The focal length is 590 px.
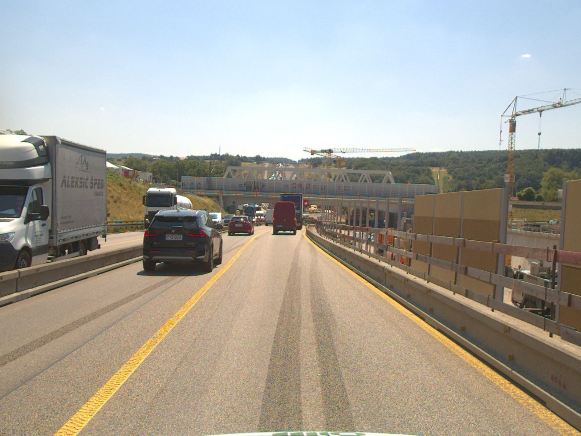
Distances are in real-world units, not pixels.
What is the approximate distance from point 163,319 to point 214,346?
2019 millimetres

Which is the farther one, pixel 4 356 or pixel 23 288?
pixel 23 288

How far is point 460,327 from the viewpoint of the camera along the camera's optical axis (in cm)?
755

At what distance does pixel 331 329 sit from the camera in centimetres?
825

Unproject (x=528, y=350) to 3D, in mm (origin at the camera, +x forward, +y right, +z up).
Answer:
(5587, 2258, -1196)

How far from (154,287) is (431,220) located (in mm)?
24170

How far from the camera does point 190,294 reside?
1144 centimetres

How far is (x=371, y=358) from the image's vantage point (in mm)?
6519

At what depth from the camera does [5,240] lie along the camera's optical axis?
1286 cm

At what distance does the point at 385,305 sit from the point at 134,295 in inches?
186

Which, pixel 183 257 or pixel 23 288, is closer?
pixel 23 288

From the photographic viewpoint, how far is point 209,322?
848 centimetres

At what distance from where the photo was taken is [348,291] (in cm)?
1217

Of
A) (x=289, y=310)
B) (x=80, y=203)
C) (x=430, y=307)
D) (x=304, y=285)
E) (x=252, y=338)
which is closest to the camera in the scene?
(x=252, y=338)

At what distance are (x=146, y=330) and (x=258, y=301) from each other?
3.18 metres

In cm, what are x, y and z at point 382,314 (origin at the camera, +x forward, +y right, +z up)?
(942, 147, -148)

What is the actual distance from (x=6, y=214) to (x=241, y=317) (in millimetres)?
7602

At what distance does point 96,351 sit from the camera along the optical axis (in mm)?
6604

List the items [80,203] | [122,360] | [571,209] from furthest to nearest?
[571,209] → [80,203] → [122,360]

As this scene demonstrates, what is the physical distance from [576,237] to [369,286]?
26.1 ft

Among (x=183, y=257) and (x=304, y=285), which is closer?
(x=304, y=285)

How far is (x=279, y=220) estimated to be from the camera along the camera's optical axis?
48297 millimetres

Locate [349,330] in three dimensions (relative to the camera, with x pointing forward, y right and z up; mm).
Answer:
(8091, 820, -1469)
